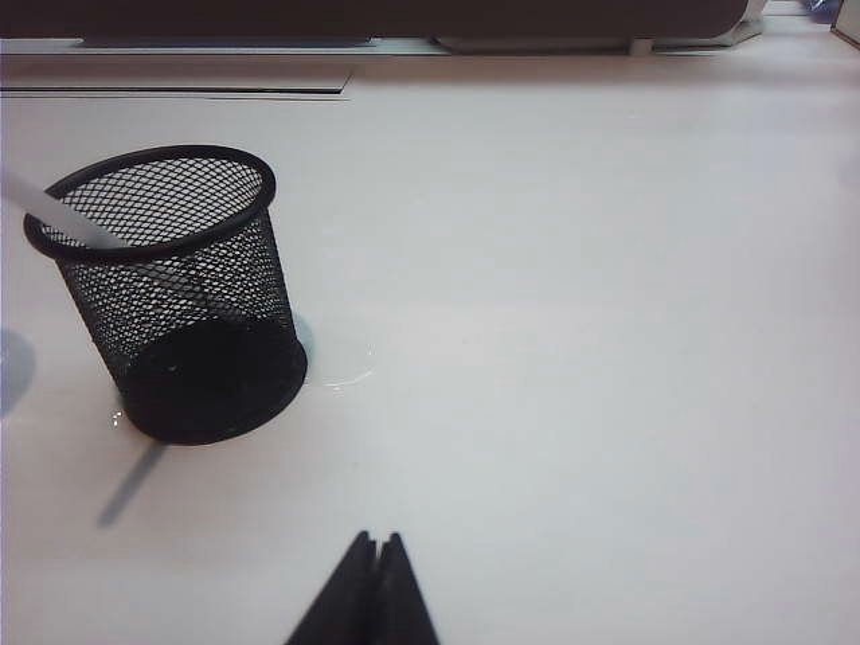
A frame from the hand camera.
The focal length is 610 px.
lateral/vertical alignment correction for the straw at (54, 214)
A: 12 cm left and 0 cm up B: 12 cm right and 0 cm up
=> A
how far ahead along the gripper direction is the straw at (54, 214)
A: 13 cm B: 23 cm
=> A
